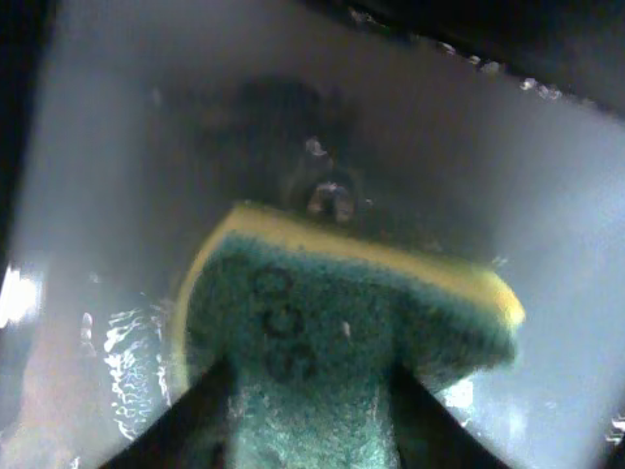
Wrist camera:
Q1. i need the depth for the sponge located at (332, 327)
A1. around 0.080 metres

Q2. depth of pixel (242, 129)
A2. around 0.093 metres

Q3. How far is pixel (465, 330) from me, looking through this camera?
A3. around 0.082 metres

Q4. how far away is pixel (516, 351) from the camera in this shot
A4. around 0.115 metres

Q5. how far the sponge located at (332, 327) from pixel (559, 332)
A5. around 0.073 metres

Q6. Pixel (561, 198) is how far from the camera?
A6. around 0.105 metres

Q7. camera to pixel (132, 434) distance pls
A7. around 0.111 metres

